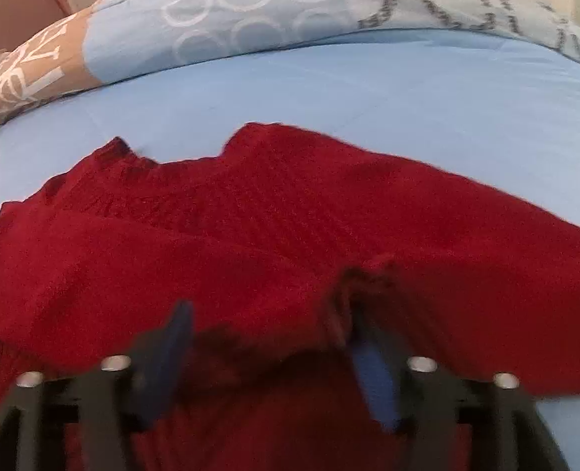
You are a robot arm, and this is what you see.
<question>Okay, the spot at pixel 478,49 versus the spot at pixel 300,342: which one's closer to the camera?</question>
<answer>The spot at pixel 300,342</answer>
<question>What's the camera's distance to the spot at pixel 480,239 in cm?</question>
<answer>16.1 centimeters</answer>
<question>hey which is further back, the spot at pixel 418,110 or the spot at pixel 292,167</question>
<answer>The spot at pixel 418,110</answer>
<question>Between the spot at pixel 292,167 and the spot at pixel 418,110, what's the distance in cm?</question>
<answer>15.8 centimeters</answer>
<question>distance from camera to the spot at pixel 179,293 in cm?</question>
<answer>15.6 centimeters</answer>
